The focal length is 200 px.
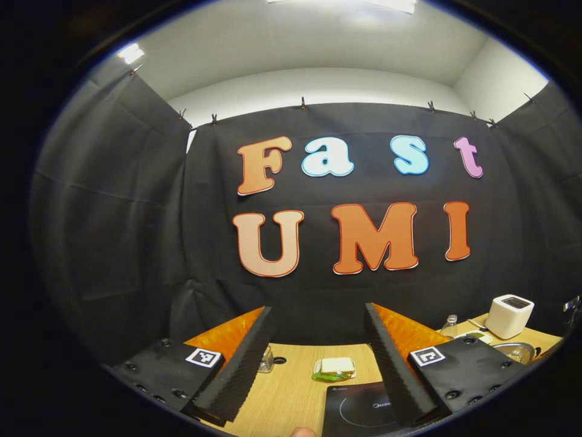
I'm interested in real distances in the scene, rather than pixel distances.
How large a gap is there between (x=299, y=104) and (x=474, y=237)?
1251 millimetres

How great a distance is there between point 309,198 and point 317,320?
1.919 ft

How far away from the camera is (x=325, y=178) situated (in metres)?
0.807

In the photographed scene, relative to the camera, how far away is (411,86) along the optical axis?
1.262 m

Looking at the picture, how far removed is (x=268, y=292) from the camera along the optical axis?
773mm

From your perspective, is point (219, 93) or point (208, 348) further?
point (219, 93)

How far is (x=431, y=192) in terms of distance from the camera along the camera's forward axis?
67.4 cm

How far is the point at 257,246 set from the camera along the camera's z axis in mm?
821

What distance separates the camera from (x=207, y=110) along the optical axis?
5.548ft

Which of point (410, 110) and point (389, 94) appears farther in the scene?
point (389, 94)

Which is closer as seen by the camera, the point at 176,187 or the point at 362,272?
the point at 362,272

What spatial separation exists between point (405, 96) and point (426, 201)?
5.032 feet

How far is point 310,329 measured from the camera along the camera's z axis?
69.6 centimetres

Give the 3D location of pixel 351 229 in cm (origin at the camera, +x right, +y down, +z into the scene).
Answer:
(23.6, 4.7, 72.6)

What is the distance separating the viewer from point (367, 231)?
2.328 ft

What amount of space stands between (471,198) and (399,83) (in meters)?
1.686

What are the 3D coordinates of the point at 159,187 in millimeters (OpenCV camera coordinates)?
(-606, -160, 726)
